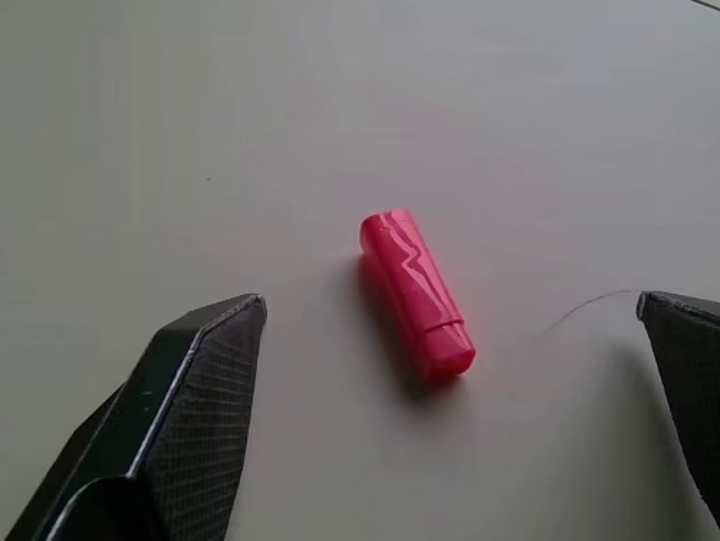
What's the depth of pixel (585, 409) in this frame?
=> 9.9 cm
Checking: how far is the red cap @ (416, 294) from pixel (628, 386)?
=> 4.3 cm
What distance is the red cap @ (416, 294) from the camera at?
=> 9.9 cm
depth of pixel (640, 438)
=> 9.6 cm
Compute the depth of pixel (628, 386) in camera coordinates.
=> 10.2 cm
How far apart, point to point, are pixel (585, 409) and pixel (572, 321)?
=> 1.7 cm
